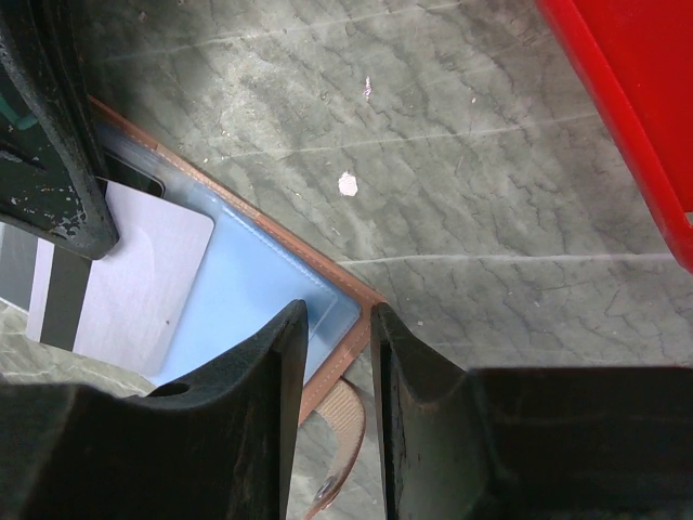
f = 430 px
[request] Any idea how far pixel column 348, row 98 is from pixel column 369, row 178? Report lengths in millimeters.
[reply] 25mm
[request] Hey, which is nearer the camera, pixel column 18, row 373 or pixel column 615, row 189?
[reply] pixel column 615, row 189
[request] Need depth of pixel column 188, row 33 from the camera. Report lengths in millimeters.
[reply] 132mm
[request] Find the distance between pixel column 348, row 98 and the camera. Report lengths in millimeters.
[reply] 129mm
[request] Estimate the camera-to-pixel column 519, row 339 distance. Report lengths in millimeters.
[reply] 146mm
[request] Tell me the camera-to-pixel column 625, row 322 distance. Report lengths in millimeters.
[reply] 135mm
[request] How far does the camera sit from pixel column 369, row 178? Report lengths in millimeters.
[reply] 137mm
